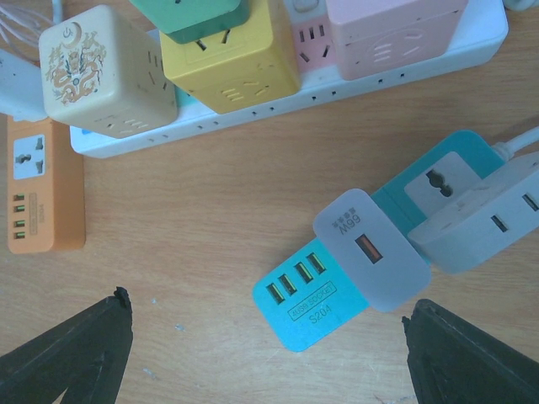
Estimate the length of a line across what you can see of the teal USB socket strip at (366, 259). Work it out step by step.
True size ≈ 15.7 cm
Edges: (272, 329), (503, 161)
Apparent size = √((503 − 272)² + (329 − 161)²) = 286 px
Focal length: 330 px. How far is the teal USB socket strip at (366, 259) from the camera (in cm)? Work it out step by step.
Depth = focal length × true size / apparent size = 330 × 15.7 / 286 = 18.1 cm
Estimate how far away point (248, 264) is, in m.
0.238
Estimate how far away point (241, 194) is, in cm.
24.4
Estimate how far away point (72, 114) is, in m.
0.187
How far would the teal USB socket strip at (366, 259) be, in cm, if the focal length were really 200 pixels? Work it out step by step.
Depth = focal length × true size / apparent size = 200 × 15.7 / 286 = 11.0 cm
